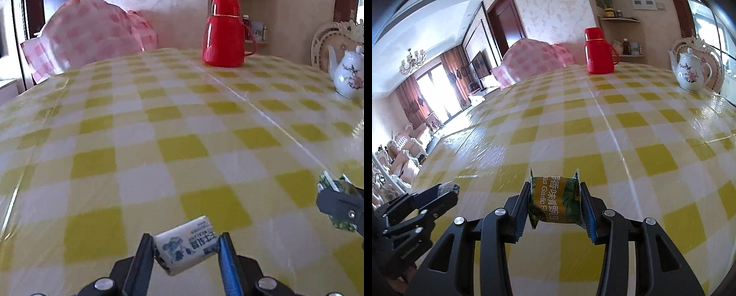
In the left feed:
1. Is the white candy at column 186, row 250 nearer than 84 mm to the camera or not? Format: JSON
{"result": false}
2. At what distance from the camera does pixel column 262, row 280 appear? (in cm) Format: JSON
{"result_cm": 7.3}
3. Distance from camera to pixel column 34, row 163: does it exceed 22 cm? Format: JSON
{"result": true}
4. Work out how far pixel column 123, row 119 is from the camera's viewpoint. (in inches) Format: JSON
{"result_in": 15.0}
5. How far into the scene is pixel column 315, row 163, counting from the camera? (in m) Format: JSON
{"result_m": 0.280}
